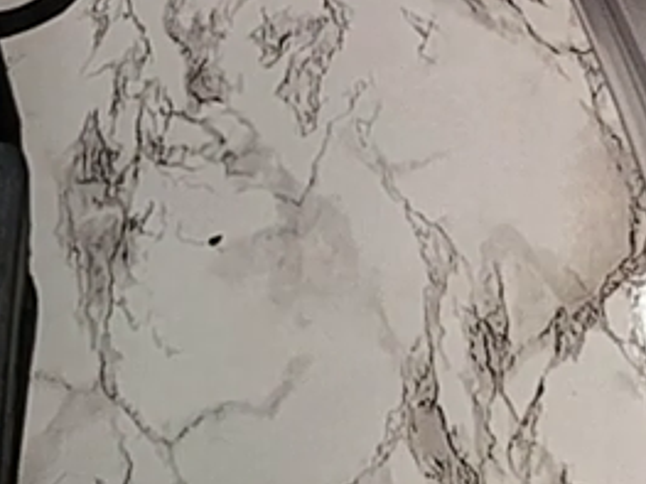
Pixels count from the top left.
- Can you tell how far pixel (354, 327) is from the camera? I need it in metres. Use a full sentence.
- Pixel (354, 327) lies at roughly 0.281 metres from the camera.
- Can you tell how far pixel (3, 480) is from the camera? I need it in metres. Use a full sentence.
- Pixel (3, 480) lies at roughly 0.096 metres from the camera.
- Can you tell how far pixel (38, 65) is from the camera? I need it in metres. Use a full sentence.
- Pixel (38, 65) lies at roughly 0.378 metres from the camera.
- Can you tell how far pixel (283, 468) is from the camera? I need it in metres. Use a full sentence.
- Pixel (283, 468) lies at roughly 0.261 metres from the camera.
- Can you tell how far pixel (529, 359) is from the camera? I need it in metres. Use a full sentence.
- Pixel (529, 359) lies at roughly 0.263 metres from the camera.
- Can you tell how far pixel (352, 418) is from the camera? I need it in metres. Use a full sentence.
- Pixel (352, 418) lies at roughly 0.265 metres from the camera.
